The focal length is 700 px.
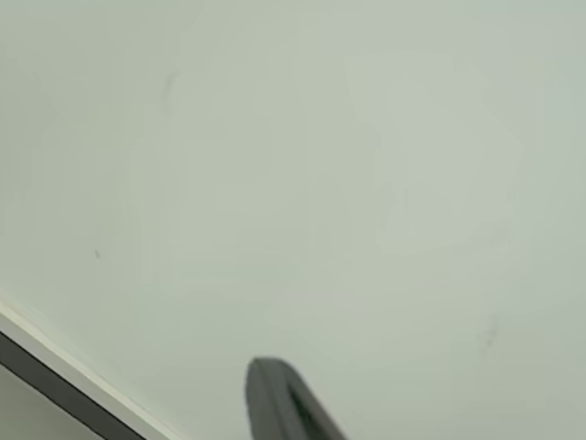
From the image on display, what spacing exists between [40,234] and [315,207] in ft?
0.910

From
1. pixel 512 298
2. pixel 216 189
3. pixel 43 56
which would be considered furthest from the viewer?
pixel 512 298

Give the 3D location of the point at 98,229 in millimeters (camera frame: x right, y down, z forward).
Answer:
(-194, 6, 694)

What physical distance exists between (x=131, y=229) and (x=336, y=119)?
21.9 centimetres

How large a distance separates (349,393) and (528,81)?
14.57 inches

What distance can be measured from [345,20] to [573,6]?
17.8 cm

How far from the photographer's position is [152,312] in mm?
749

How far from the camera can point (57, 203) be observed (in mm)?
674

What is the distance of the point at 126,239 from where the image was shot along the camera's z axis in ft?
2.304

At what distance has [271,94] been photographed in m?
0.653

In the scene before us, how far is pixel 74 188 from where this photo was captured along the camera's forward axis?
66.9cm

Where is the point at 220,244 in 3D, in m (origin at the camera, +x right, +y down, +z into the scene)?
(-0.072, 0.024, 0.718)

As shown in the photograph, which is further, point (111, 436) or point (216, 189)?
point (111, 436)

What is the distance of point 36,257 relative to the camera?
70.1 centimetres

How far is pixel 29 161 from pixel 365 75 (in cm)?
31.3

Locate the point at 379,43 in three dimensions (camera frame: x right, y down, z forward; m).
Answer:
(0.067, -0.145, 0.646)

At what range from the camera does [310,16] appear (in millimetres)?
627

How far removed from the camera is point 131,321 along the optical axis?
75.2cm

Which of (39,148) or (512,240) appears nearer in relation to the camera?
(39,148)

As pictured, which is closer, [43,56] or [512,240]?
[43,56]

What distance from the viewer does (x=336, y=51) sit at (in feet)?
2.113

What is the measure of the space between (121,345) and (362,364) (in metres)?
0.271

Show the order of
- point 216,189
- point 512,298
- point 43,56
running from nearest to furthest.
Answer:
point 43,56 < point 216,189 < point 512,298
